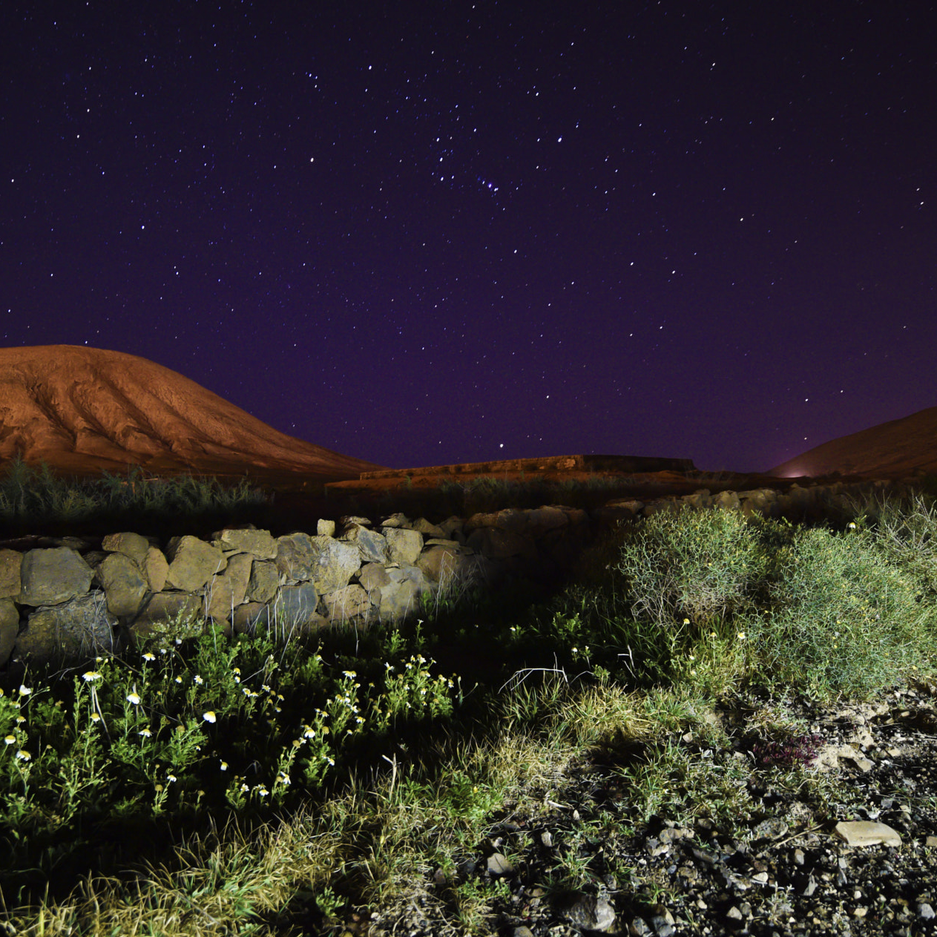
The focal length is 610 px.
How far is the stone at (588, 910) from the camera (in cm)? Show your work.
Edges: (560, 911), (615, 911)
Real span ≈ 18.1 cm
Apparent span = 615 − 560 = 55 px
Depth = focal length × real span / apparent span = 610 × 18.1 / 55 = 200.7 cm
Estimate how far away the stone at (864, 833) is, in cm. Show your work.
Edges: (837, 833), (898, 833)
Real span ≈ 23.9 cm
Apparent span = 898 − 837 = 61 px
Depth = focal length × real span / apparent span = 610 × 23.9 / 61 = 239.0 cm
